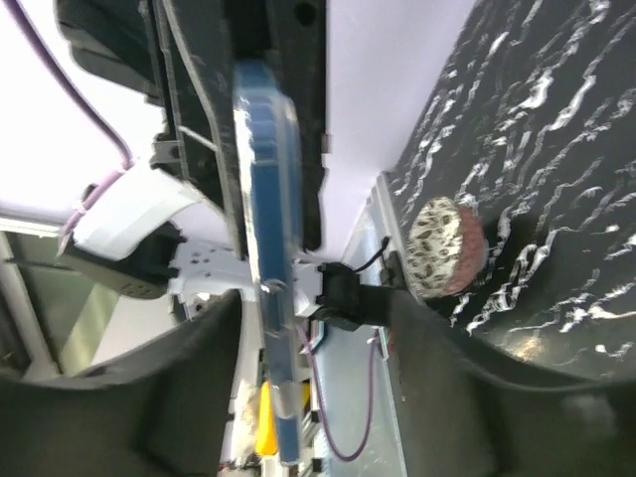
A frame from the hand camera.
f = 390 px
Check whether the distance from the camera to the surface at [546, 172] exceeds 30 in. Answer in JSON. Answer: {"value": false}
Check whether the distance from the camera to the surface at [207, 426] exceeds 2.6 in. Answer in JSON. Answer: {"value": true}
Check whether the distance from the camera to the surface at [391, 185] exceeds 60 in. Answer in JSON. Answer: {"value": false}
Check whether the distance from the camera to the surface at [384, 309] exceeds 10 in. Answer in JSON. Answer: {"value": true}
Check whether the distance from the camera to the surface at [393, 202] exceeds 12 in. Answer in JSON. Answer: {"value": true}
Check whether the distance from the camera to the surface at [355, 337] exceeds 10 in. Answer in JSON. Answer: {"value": true}
